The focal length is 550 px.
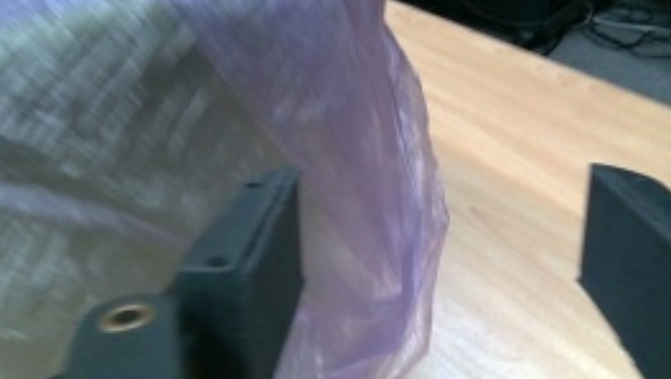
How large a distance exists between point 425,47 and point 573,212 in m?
0.221

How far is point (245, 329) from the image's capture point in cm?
7.1

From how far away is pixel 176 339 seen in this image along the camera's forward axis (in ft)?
0.207

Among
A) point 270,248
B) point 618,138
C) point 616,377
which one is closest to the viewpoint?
point 270,248

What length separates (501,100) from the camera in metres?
0.408

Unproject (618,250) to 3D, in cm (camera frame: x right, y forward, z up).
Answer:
(4.5, 8.4, -1.0)

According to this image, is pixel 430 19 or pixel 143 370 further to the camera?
pixel 430 19

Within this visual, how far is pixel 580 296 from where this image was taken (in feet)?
0.899

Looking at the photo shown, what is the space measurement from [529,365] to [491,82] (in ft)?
0.802

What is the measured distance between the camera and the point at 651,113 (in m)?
0.377

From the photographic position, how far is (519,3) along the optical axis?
5.011 ft

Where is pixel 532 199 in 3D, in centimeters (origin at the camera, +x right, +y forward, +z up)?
(12.1, 32.8, -0.6)

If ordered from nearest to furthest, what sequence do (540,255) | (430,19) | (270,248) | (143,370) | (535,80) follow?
(143,370)
(270,248)
(540,255)
(535,80)
(430,19)

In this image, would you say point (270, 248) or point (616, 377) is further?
point (616, 377)

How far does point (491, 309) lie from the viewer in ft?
0.905

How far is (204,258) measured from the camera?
0.072m

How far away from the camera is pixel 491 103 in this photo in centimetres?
40.6

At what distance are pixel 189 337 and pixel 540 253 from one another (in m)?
0.264

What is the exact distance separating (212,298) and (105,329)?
0.039ft

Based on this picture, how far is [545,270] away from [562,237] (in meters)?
0.028

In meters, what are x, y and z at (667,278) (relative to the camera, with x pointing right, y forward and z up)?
(0.045, 0.070, -0.012)

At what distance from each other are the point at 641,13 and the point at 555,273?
1833 mm

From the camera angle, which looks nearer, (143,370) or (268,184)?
(143,370)
